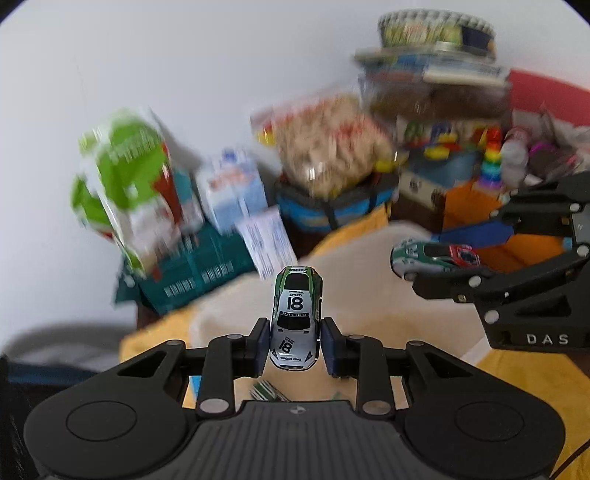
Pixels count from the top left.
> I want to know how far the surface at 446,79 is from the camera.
Looks like 32.3 cm.
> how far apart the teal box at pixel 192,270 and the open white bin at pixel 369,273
roughly 29.3 cm
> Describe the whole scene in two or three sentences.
A black gripper holds a small toy car in front of a white bin, while another black robot arm reaches in from the right with another toy car. Behind the bin are snack bags, boxes and a colorful ring stacker against a pale wall. Some yellow fabric shows around the bin.
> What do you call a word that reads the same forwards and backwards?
A word that reads the same in both directions is called a palindrome.
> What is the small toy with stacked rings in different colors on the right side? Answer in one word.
Stacker
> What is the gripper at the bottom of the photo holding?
It is holding a small white, green and black toy car with the number 18 on it.
